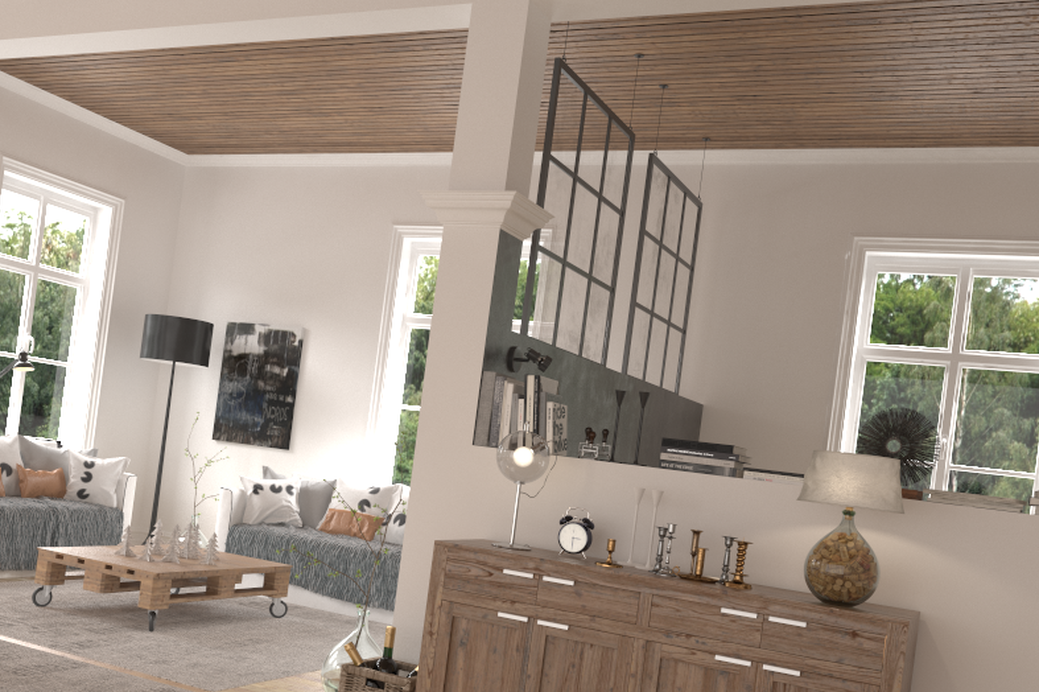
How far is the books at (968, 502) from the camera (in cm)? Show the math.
Endpoints: (929, 495), (1023, 507)
True span ≈ 28.8 cm
Apparent span = √((1023 − 929)² + (507 − 495)²) = 95 px
Focal length ≈ 1170 px
Distance from the camera = focal length × true span / apparent span = 1170 × 28.8 / 95 = 354.7 cm
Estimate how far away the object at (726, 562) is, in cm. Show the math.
Endpoints: (729, 535), (724, 584)
True span ≈ 15.2 cm
Apparent span = √((729 − 724)² + (584 − 535)²) = 49 px
Distance from the camera = focal length × true span / apparent span = 1170 × 15.2 / 49 = 362.9 cm
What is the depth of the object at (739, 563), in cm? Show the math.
Endpoints: (737, 540), (737, 589)
True span ≈ 14.8 cm
Apparent span = 589 − 540 = 49 px
Distance from the camera = focal length × true span / apparent span = 1170 × 14.8 / 49 = 353.4 cm
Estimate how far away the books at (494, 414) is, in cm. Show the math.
Endpoints: (503, 374), (492, 448)
True span ≈ 27.6 cm
Apparent span = √((503 − 492)² + (448 − 374)²) = 75 px
Distance from the camera = focal length × true span / apparent span = 1170 × 27.6 / 75 = 430.6 cm
